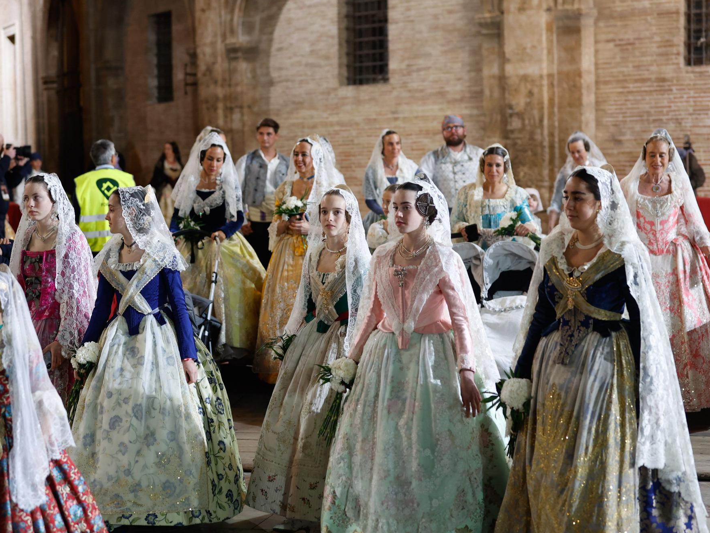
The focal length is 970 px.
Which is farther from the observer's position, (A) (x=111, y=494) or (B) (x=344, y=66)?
(B) (x=344, y=66)

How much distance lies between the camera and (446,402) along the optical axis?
13.4 ft

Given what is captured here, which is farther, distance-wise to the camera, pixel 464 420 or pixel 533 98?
pixel 533 98

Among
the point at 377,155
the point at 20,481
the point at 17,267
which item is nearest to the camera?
the point at 20,481

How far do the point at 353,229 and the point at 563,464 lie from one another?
65.5 inches

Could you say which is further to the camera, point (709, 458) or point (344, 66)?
point (344, 66)

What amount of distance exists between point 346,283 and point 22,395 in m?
1.73

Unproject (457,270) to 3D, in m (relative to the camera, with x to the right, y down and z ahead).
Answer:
(0.45, 0.02, 4.25)

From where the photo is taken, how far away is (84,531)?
377 cm

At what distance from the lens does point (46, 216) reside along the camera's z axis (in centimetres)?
533

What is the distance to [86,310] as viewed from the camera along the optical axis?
5.21 metres

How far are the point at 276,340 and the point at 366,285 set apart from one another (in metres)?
1.02

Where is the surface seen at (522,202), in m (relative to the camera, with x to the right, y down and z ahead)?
(1.29, -0.49, 7.51)

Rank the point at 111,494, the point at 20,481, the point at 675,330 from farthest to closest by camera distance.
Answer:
the point at 675,330 > the point at 111,494 > the point at 20,481

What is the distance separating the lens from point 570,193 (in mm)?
3996

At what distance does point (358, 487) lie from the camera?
410 cm

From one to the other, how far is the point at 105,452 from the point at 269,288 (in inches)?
128

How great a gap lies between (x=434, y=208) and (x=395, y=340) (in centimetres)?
62

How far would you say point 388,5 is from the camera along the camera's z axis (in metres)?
14.7

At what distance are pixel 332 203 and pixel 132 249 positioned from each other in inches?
39.8

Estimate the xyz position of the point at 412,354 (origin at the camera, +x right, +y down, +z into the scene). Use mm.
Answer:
(245, 376, 4177)

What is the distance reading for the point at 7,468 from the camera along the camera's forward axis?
11.9ft

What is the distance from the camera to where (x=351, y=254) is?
15.9 ft
